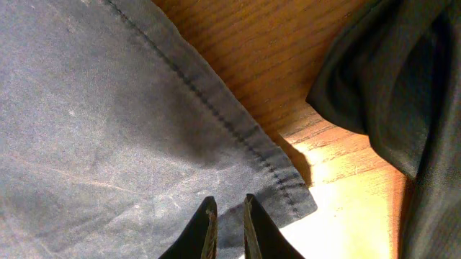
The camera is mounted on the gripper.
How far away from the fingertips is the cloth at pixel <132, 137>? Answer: Something like 6.6 cm.
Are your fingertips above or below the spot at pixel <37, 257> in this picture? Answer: The fingertips appear above the spot at pixel <37, 257> in the picture.
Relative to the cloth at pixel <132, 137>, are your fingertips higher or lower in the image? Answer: The fingertips are lower in the image.
